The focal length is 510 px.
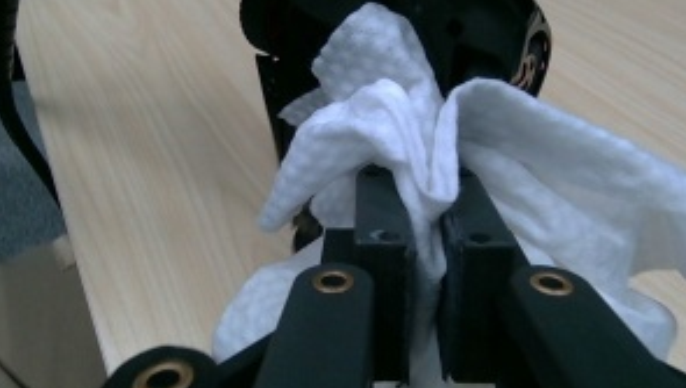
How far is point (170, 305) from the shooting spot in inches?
7.97

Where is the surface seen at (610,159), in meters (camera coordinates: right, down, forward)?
(0.050, -0.006, 0.092)

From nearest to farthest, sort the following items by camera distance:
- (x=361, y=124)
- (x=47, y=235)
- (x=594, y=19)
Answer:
(x=361, y=124)
(x=594, y=19)
(x=47, y=235)

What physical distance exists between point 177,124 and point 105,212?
67 mm

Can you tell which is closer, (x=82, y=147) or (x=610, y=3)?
(x=82, y=147)

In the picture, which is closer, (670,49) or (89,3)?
(670,49)

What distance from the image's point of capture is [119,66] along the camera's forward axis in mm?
322

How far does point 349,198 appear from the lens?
0.330ft

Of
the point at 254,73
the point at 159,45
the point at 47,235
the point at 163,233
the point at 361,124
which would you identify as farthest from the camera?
the point at 47,235

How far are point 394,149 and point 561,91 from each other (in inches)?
9.94

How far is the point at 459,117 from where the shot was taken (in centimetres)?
9.7

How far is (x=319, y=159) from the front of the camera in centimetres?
9.4

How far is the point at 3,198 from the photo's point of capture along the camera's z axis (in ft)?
3.826

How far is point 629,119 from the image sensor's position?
0.282 meters

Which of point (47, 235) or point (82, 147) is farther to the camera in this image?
point (47, 235)

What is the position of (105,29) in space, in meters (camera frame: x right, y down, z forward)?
(-0.167, -0.117, 0.356)

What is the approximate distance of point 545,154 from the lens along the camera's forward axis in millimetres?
97

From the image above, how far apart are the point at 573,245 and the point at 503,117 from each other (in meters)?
0.029

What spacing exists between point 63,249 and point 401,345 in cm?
33.9

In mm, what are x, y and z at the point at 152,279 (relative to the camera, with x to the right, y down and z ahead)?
(-77, 35, 211)

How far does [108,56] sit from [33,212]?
38.21 inches

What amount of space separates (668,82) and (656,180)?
274mm

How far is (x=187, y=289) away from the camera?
0.208m
